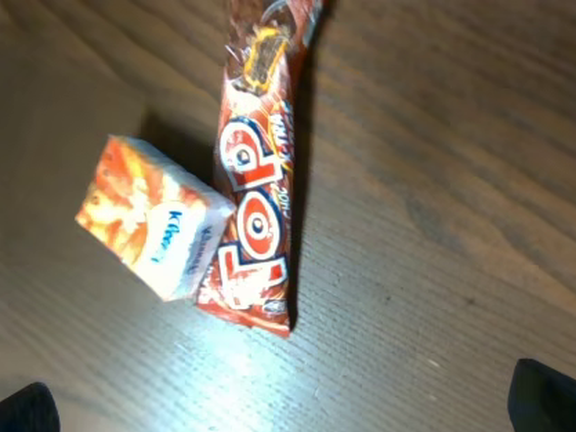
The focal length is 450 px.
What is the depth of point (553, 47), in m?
0.188
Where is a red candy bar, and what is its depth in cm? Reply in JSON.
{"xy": [256, 193], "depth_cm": 20.9}
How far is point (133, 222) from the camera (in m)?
0.215
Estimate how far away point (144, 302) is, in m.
0.257
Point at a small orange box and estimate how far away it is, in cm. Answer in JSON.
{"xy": [152, 218], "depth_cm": 20.6}
